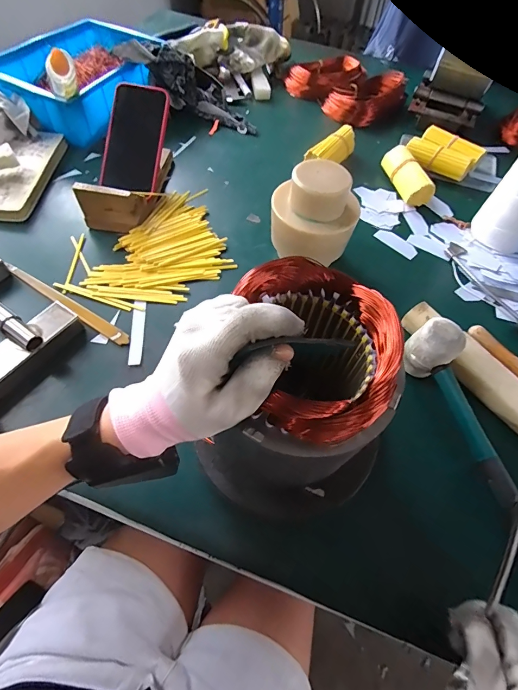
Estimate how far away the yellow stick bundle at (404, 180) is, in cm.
61.7
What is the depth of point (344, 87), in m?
0.78
